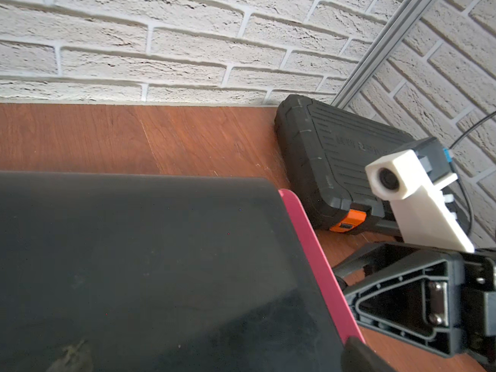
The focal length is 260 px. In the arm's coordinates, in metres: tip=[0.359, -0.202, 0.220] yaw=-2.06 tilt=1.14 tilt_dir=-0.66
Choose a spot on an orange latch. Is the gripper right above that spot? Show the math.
Orange latch: pixel (349, 220)
Spot straight below the gripper: (201, 356)
Error right in the image: about 0.279 m
Error up in the image: about 0.208 m
Image right, in the arm's axes = (cos(yaw), sin(yaw)) = (cos(-2.06), sin(-2.06)) = (-0.470, -0.883)
Image up, in the arm's axes = (-sin(yaw), cos(yaw)) = (0.883, -0.470)
Move = error right * image right + error up * image up = 0.279 * (-0.470, -0.883) + 0.208 * (0.883, -0.470) = (0.053, -0.344) m
Target = tip + move = (0.359, -0.202) + (0.053, -0.344) = (0.412, -0.546) m
Length of the move = sqrt(0.053^2 + (-0.344)^2) = 0.348 m
Lined up (within 0.02 m)? 0.348 >= 0.02, so no
